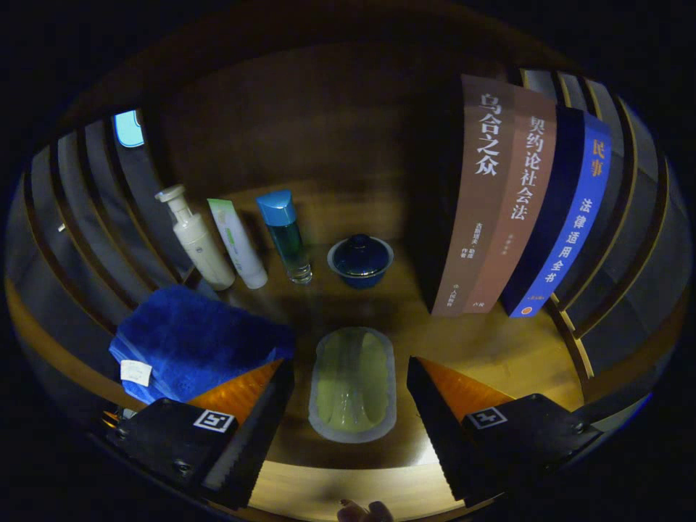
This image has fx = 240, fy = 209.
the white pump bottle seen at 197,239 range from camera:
262 mm
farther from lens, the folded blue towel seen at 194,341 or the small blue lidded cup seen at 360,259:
the small blue lidded cup
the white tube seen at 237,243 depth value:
268 mm
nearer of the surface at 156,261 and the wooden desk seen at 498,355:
the wooden desk seen at 498,355
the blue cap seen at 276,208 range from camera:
234 mm
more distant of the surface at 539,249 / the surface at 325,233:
the surface at 325,233
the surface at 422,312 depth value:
256 mm
